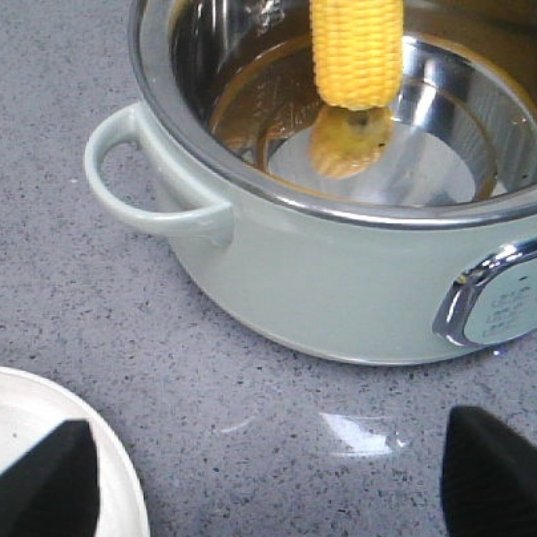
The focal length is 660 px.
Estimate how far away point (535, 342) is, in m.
0.359
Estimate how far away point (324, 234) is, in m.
0.248
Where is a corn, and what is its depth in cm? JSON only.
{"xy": [356, 33], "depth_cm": 28.2}
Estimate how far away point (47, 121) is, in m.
0.462
